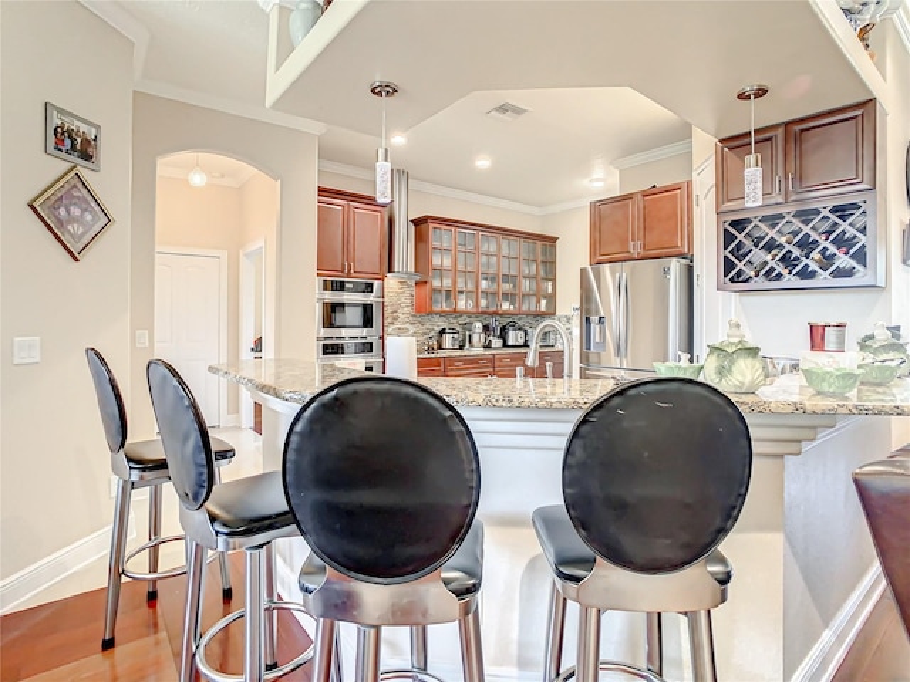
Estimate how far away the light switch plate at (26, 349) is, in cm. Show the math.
Edge pixels: (12, 350), (40, 350)
Actual size ≈ 12.8 cm
Size in the image = 40 − 12 = 28 px
Focal length ≈ 500 px
Distance = focal length × actual size ÷ size in the image = 500 × 12.8 ÷ 28 = 228.6 cm
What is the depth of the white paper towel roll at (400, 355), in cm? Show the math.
Edge pixels: (400, 335), (400, 377)
Actual size ≈ 13.4 cm
Size in the image = 377 − 335 = 42 px
Distance = focal length × actual size ÷ size in the image = 500 × 13.4 ÷ 42 = 159.5 cm
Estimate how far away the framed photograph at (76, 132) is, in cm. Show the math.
Edge pixels: (46, 102), (98, 171)
Actual size ≈ 41.7 cm
Size in the image = √((98 − 46)² + (171 − 102)²) = 86 px
Distance = focal length × actual size ÷ size in the image = 500 × 41.7 ÷ 86 = 242.4 cm
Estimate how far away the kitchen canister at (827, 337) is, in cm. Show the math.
Edge pixels: (809, 337), (846, 337)
Actual size ≈ 11.8 cm
Size in the image = 846 − 809 = 37 px
Distance = focal length × actual size ÷ size in the image = 500 × 11.8 ÷ 37 = 159.5 cm
